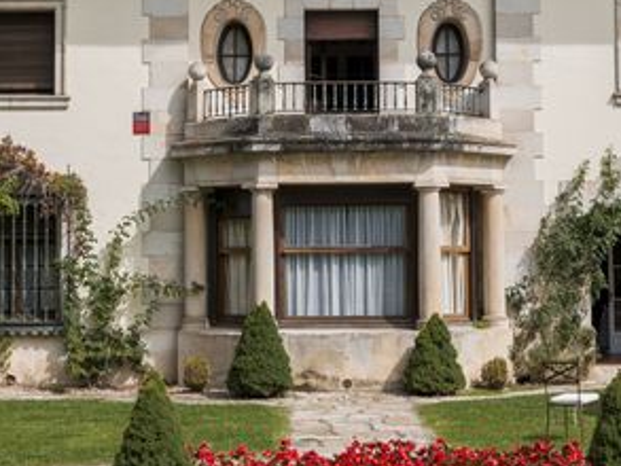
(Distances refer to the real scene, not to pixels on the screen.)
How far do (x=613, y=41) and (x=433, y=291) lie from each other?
4516 millimetres

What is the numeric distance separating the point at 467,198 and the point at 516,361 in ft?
7.72

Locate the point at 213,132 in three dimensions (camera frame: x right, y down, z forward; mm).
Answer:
(-1318, -1362, 16305)

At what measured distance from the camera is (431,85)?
52.2 ft

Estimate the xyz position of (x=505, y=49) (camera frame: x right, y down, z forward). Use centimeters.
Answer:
(275, -259, 1702)

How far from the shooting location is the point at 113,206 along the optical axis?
16.9 metres

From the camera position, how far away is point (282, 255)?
16.4 meters

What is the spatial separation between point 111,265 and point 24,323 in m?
1.44

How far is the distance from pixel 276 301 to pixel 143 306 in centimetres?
194

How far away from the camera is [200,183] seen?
16.5 meters

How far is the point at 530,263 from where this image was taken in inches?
670

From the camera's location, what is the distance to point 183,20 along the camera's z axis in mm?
16918

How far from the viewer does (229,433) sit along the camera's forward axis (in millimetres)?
11975

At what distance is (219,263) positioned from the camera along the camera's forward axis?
16.8 meters

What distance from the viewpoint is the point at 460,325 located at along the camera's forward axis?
16.4 metres

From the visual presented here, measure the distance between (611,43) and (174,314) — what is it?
7242 millimetres

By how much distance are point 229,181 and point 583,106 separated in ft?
16.9

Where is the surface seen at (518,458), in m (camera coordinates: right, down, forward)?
(1.35, 1.46, 7.92)
